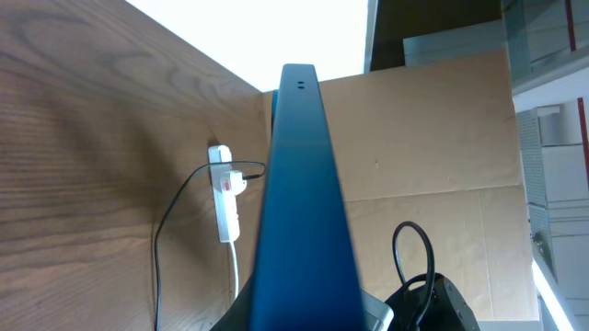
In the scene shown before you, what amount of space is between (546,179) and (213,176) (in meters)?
3.136

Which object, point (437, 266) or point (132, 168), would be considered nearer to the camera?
point (132, 168)

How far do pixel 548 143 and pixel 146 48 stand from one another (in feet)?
10.784

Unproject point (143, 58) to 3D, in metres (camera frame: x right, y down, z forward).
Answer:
(-0.238, -0.167, 0.460)

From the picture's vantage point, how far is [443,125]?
913 millimetres

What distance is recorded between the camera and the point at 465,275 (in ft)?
3.013

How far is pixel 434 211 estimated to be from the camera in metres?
0.935

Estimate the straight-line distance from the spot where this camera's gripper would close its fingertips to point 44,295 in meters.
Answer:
0.317

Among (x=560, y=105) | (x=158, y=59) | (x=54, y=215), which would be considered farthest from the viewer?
(x=560, y=105)

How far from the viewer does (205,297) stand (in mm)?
554

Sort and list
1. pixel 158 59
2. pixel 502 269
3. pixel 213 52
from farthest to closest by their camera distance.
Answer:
pixel 502 269
pixel 213 52
pixel 158 59

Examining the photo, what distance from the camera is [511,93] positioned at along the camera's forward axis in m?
0.857

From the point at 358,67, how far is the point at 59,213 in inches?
32.39

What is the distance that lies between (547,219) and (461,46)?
1.781 metres

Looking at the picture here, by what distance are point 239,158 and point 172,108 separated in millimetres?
289

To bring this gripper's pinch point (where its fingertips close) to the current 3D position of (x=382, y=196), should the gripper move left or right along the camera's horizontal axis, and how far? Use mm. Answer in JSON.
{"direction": "right", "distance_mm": 278}

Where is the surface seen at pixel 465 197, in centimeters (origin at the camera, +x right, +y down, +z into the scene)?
(51.7, 9.6, 91.2)

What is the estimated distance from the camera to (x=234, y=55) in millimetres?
707

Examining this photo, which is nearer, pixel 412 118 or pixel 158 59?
pixel 158 59

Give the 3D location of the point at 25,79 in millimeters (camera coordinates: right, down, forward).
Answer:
(-265, -84, 289)

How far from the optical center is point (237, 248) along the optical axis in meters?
0.715

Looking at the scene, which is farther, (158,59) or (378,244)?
(378,244)

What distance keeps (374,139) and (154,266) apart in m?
0.741

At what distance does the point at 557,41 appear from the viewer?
8.185ft

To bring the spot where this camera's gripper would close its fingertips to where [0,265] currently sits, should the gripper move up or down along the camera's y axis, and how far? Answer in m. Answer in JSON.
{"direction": "down", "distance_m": 0.051}

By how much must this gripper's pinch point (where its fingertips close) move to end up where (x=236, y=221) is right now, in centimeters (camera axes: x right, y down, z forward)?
(-13.3, 9.0, 57.4)

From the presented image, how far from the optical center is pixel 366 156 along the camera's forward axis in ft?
3.199
